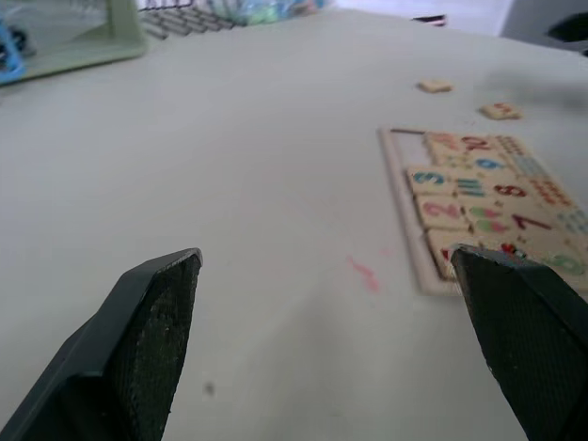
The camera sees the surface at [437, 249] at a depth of 200 mm.
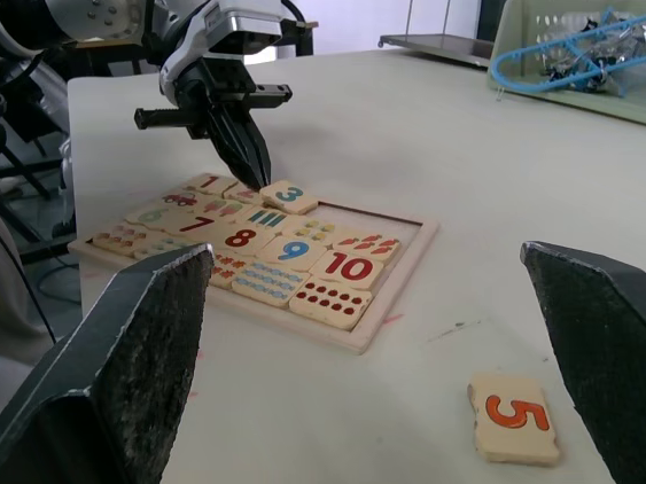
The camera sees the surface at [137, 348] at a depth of 65 mm.
